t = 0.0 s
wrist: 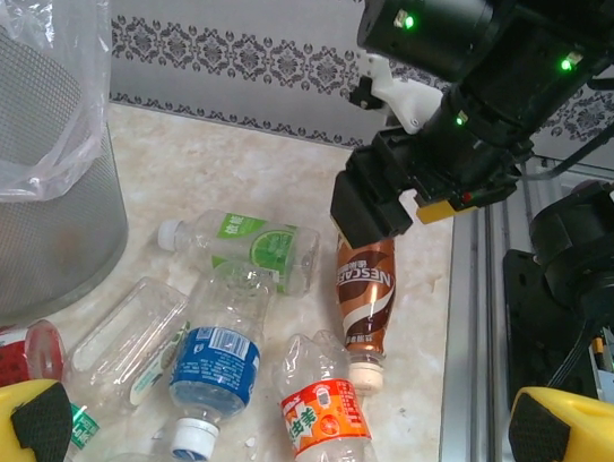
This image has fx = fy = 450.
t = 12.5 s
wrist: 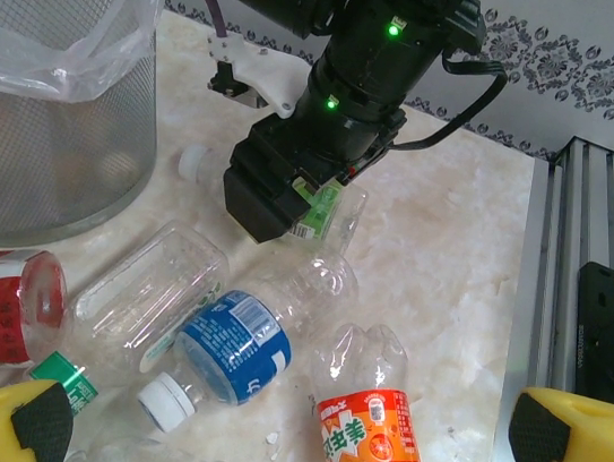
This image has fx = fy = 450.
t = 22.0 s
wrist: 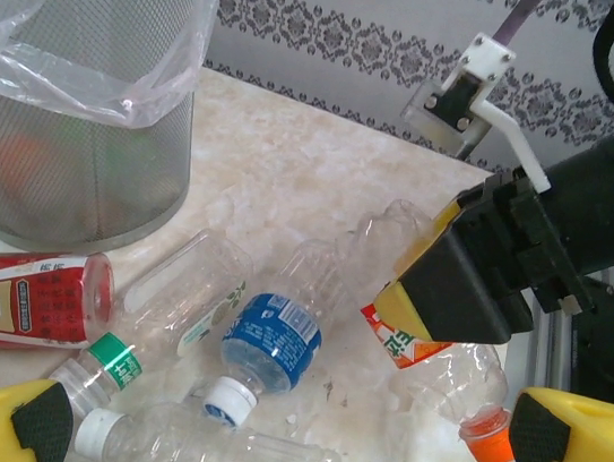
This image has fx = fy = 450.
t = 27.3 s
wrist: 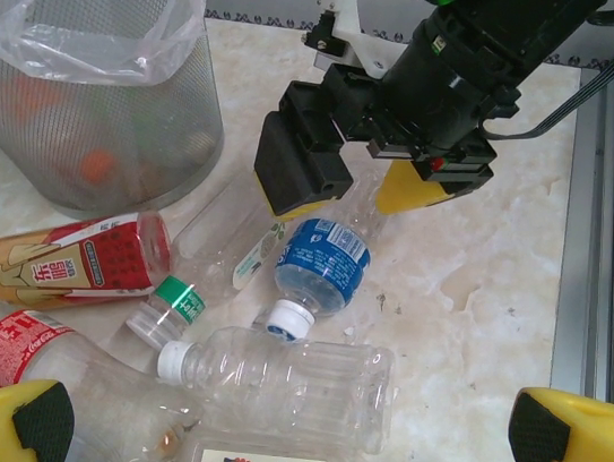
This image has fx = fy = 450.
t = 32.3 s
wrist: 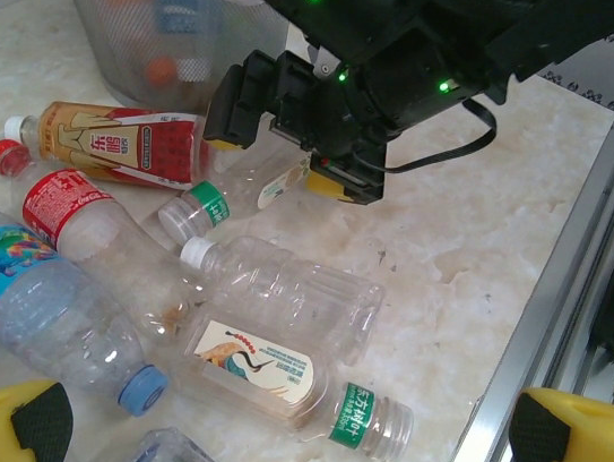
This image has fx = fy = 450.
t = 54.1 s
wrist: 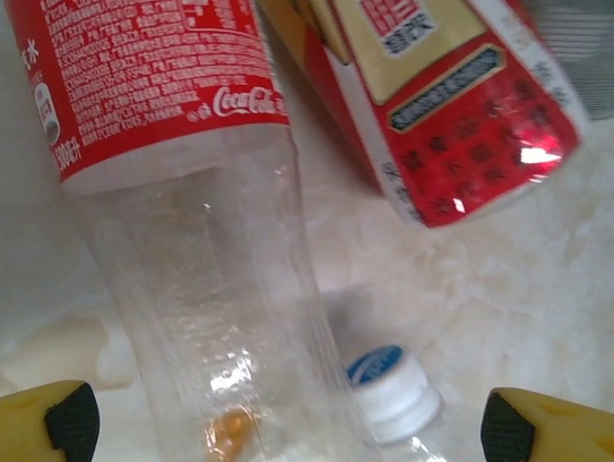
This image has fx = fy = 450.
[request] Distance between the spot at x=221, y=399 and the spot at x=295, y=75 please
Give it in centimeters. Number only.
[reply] 12.5
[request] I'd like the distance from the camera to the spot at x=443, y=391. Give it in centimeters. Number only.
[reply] 20.5
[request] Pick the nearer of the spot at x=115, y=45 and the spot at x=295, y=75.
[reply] spot at x=115, y=45
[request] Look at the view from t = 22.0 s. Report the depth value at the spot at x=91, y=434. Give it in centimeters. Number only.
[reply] 26.1
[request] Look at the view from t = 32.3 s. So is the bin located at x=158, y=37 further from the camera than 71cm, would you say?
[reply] No
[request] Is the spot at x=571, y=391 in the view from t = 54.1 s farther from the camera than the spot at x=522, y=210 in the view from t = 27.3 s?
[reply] No
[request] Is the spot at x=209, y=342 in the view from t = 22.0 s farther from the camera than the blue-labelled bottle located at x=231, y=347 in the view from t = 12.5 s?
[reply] Yes
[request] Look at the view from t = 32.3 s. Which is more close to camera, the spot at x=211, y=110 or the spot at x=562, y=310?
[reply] spot at x=211, y=110
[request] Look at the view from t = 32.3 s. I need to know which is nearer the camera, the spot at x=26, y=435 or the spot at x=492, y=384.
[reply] spot at x=26, y=435
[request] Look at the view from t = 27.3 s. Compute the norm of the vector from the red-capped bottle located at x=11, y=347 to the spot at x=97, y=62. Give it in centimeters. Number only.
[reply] 20.2
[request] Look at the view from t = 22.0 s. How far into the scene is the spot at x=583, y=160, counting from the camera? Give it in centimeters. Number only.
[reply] 21.3
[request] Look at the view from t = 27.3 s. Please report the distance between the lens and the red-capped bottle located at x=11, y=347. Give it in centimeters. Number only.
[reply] 28.9
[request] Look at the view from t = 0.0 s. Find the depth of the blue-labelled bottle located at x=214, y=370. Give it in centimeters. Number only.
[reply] 31.8
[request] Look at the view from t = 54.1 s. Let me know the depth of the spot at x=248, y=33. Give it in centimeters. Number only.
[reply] 10.5
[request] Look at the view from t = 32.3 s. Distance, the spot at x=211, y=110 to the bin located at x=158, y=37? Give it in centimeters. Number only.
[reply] 11.8
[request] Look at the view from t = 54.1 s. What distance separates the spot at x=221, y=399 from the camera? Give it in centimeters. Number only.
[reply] 15.2
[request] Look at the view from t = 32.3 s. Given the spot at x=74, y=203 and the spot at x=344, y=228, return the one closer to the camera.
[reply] spot at x=74, y=203
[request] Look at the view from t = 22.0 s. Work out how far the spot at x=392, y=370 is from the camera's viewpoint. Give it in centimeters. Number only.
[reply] 36.7
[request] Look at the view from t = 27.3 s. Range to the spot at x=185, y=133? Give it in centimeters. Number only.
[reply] 41.0
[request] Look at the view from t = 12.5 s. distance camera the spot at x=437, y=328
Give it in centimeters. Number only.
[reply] 36.6
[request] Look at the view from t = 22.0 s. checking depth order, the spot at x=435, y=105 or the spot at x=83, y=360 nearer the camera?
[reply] spot at x=435, y=105
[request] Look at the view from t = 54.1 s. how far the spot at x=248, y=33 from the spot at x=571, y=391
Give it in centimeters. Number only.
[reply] 26.0
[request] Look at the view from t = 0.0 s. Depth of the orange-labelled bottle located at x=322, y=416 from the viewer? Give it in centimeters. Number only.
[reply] 30.6
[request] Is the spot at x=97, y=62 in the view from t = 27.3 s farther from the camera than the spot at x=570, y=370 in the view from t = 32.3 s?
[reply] No
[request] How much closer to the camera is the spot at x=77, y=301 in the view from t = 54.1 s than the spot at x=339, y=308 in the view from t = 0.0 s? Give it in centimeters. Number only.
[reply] 27.2
